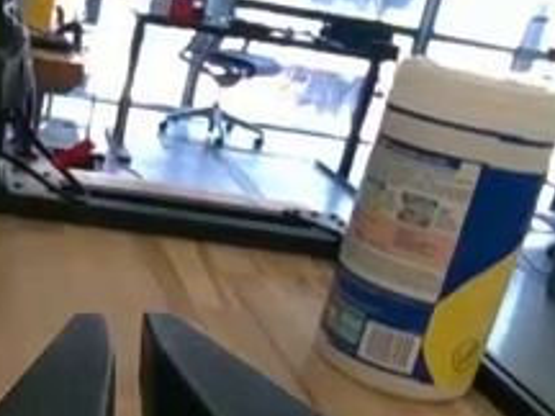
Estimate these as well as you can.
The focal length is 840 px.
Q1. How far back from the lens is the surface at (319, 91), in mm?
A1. 4526 mm

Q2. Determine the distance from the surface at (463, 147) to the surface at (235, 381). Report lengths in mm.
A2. 474 mm

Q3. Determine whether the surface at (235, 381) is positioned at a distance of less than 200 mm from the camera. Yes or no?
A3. Yes

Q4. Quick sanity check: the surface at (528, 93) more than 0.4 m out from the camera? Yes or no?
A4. Yes

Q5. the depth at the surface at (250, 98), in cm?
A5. 445.7 cm

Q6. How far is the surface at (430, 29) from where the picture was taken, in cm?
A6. 479.0 cm

